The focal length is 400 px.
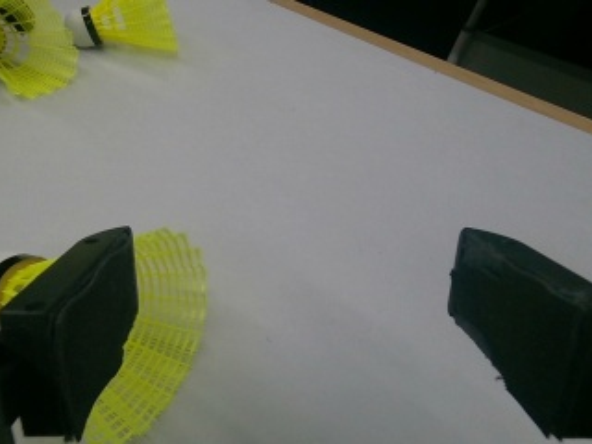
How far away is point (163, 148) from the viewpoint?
0.23 m

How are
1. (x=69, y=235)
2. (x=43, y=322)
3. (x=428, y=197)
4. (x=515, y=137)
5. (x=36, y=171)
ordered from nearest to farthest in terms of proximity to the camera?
(x=43, y=322), (x=69, y=235), (x=36, y=171), (x=428, y=197), (x=515, y=137)

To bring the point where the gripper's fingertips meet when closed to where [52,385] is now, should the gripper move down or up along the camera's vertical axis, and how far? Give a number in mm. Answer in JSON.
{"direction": "down", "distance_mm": 19}

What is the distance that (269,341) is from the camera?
165 mm

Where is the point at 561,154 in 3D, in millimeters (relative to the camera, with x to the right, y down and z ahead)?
(207, -53, 335)

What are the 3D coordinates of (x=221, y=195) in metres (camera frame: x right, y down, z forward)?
(-0.041, -0.015, 0.217)

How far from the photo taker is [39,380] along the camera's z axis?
2.35 inches

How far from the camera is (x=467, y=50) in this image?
4.973 feet

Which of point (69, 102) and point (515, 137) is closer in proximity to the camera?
point (69, 102)

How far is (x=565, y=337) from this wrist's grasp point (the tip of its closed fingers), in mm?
64

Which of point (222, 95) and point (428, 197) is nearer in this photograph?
point (428, 197)

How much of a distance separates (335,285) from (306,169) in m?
0.09

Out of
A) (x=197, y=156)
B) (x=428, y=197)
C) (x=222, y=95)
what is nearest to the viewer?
(x=197, y=156)

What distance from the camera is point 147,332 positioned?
149mm

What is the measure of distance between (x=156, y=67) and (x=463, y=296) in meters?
0.28

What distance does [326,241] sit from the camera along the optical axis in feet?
0.69

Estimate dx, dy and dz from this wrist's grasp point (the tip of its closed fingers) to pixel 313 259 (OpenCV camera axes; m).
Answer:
(0.010, 0.012, 0.088)

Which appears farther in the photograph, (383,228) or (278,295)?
(383,228)

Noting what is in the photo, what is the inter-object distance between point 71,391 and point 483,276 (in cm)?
8.3

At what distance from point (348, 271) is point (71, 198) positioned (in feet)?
0.47

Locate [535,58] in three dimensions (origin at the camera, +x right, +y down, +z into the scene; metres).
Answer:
(0.824, -0.567, 1.466)

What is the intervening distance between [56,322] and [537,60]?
1746mm

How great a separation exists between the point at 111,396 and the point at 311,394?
0.237ft

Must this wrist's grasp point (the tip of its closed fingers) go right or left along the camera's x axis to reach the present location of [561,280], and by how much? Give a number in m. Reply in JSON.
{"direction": "right", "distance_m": 0.049}

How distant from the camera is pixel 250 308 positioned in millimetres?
173

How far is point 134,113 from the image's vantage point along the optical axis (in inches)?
9.88

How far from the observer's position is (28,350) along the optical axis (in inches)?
2.29
